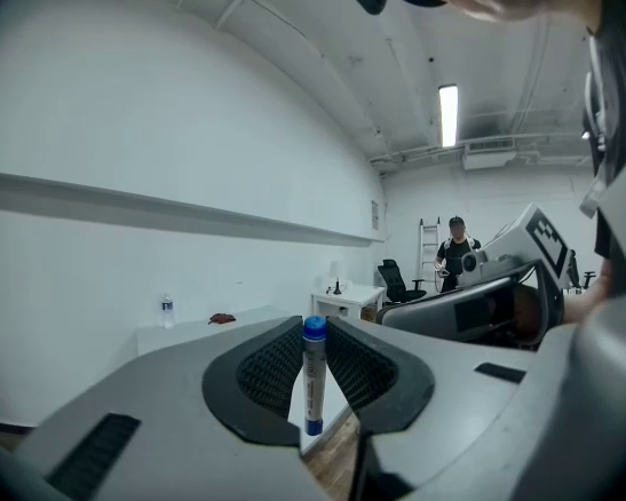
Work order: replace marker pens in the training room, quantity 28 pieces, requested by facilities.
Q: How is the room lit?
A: It is lit by a bright, long light fixture on the ceiling.
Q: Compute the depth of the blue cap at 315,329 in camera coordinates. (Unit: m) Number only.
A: 0.10
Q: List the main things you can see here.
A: Gripper, marker, water bottle, desk, office chair, ladder, person, ceiling light
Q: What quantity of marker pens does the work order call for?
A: The work order calls for 28 pieces.
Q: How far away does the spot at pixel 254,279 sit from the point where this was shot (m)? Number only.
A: 1.24
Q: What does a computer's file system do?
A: It organizes how files are stored, named and found on a storage device.
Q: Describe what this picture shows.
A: A gripper holds a blue-capped marker upright in a white room, with a person in dark clothes, a desk and an office chair in the background.
